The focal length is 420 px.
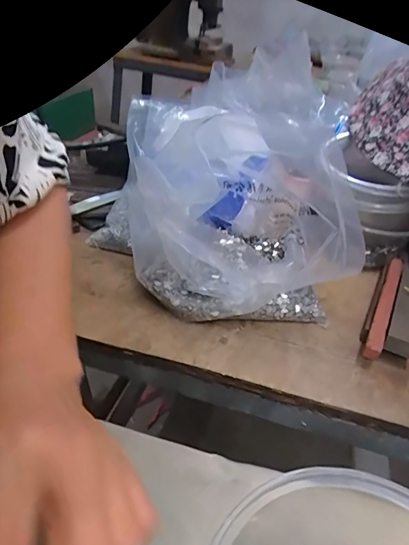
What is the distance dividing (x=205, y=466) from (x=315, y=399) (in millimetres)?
92

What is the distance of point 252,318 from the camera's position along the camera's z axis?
36.1cm

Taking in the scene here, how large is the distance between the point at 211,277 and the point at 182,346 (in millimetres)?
65

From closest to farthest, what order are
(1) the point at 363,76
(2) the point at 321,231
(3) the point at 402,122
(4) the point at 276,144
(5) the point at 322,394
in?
1. (5) the point at 322,394
2. (2) the point at 321,231
3. (3) the point at 402,122
4. (4) the point at 276,144
5. (1) the point at 363,76

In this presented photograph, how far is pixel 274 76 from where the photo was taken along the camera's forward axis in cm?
45.2

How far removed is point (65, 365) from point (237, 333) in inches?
6.12

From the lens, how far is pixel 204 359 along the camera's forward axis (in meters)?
0.326

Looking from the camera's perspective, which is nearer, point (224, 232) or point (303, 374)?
point (303, 374)

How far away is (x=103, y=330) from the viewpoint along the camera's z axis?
1.111ft

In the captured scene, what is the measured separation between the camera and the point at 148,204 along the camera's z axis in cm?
42.5

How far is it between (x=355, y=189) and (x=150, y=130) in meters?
0.217

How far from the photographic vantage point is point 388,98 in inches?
16.24

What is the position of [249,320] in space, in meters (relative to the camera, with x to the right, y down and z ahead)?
(0.039, 0.042, 0.366)

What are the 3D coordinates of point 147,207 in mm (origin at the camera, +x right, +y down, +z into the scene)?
(-59, -66, 428)

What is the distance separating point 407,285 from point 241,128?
21.8 cm

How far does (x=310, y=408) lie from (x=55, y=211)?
0.776 feet

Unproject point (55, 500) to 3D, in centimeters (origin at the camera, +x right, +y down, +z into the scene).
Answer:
(-5.3, 8.2, 14.9)

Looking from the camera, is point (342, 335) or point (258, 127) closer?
point (342, 335)

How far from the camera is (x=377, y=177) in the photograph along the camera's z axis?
1.270ft

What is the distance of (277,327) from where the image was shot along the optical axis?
360 millimetres

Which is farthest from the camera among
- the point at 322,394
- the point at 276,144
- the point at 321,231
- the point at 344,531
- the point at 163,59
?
the point at 163,59

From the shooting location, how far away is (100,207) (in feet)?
1.567

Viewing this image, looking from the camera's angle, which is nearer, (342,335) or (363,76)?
(342,335)
